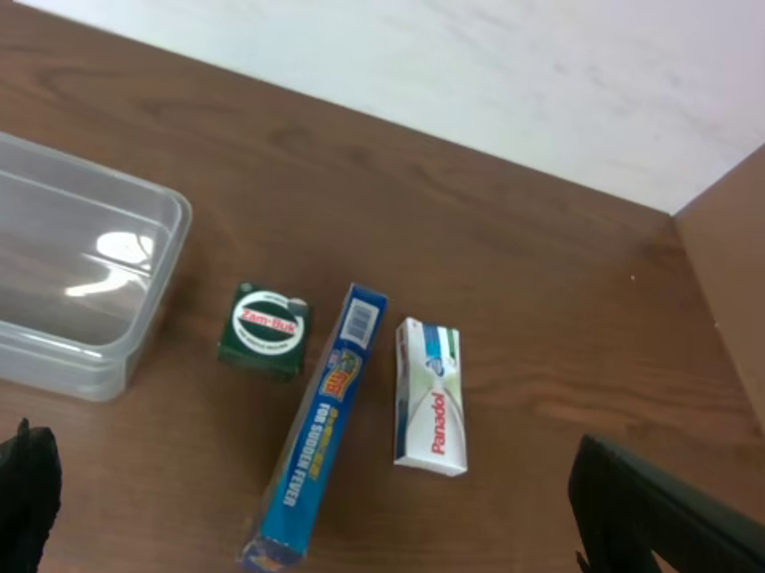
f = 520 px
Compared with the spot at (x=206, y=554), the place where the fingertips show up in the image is higher.
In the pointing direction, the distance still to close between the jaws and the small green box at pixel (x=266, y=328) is 27 cm.
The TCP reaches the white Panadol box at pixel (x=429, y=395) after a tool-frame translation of 9 cm right, 17 cm down and 26 cm forward.
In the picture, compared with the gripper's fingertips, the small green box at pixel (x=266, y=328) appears higher.
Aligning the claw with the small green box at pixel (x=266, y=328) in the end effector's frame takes 4 cm left and 12 cm down.
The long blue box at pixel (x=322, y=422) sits 19 cm from the gripper's fingertips.
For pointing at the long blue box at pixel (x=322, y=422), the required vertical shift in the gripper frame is down.
